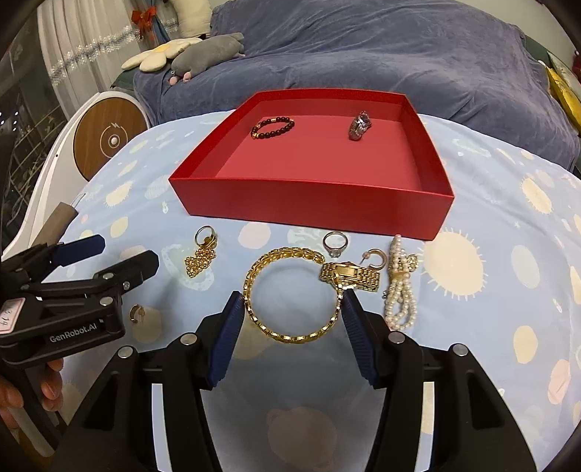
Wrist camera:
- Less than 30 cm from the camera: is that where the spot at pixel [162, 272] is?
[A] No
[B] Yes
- [B] Yes
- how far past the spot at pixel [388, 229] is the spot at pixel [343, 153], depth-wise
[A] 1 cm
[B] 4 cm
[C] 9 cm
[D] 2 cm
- [C] 9 cm
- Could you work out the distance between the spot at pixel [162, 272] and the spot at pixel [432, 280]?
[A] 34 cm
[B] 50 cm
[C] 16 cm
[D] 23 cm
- [D] 23 cm
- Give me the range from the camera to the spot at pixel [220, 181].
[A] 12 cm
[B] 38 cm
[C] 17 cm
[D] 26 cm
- [C] 17 cm
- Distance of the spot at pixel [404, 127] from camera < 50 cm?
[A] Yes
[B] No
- [A] Yes
